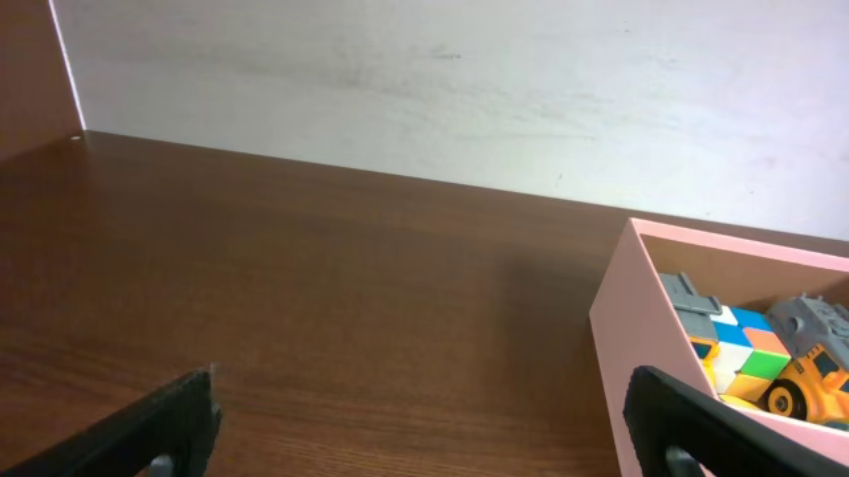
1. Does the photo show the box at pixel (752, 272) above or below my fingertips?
In the photo, the box at pixel (752, 272) is above the fingertips.
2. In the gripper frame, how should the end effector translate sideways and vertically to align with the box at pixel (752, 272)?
You'd move 0.265 meters right and 0.103 meters down.
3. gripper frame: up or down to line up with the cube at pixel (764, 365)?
It's down.
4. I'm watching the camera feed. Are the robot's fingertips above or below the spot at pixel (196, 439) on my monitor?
In the picture, the robot's fingertips are above the spot at pixel (196, 439).
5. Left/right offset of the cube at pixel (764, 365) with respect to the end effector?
It's 0.244 meters right.
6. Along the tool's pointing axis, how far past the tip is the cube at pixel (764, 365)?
Approximately 0.165 meters.
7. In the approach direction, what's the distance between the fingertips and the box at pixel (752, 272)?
Looks like 0.229 meters.
